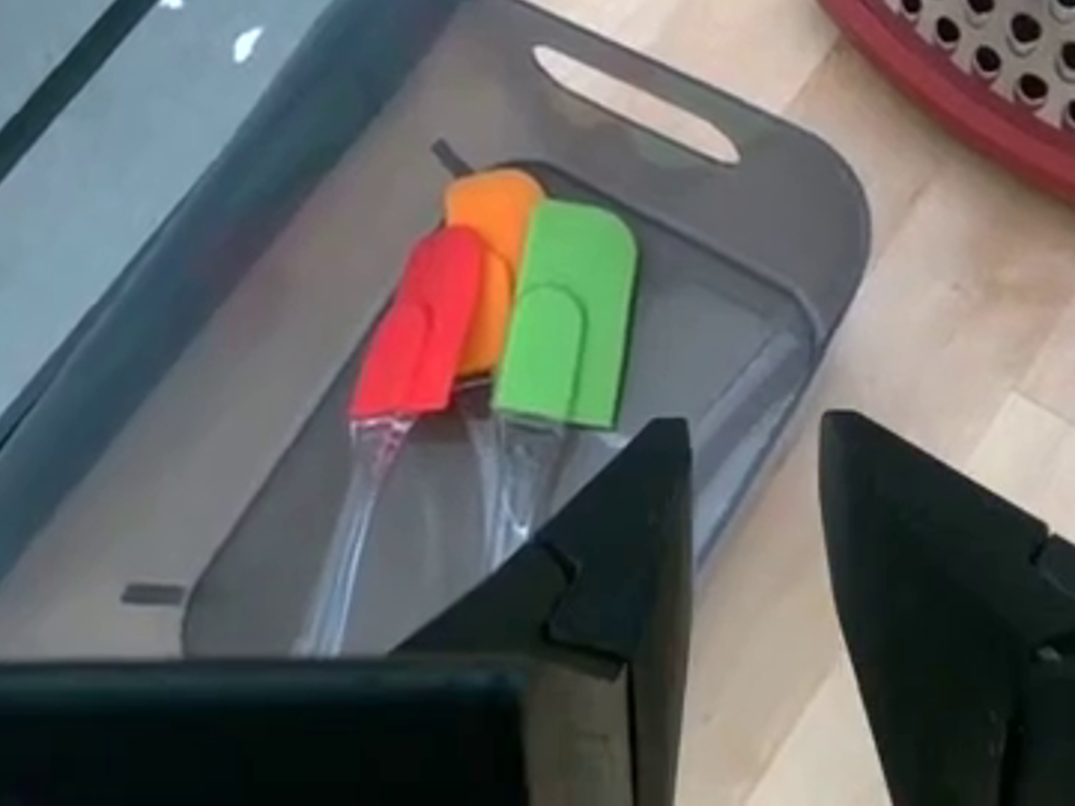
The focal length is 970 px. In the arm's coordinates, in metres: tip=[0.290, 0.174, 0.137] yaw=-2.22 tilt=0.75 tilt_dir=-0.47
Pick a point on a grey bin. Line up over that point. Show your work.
Grey bin: pixel (294, 329)
Going straight down, the gripper lands at: (793, 569)
Error right in the image ≈ -0.143 m
Error up in the image ≈ 0.071 m
Image right, in the arm's axes = (cos(yaw), sin(yaw)) = (cos(-2.22), sin(-2.22)) = (-0.605, -0.797)
Image up, in the arm's axes = (-sin(yaw), cos(yaw)) = (0.797, -0.605)
Move = error right · image right + error up · image up = -0.143 · (-0.605, -0.797) + 0.071 · (0.797, -0.605) = (0.143, 0.071) m
Target = tip + move = (0.290, 0.174) + (0.143, 0.071) = (0.433, 0.245) m
Distance to move = √(0.143² + 0.071²) = 0.160 m
Lined up to begin with (within 0.02 m)? 0.160 ≥ 0.02, so no
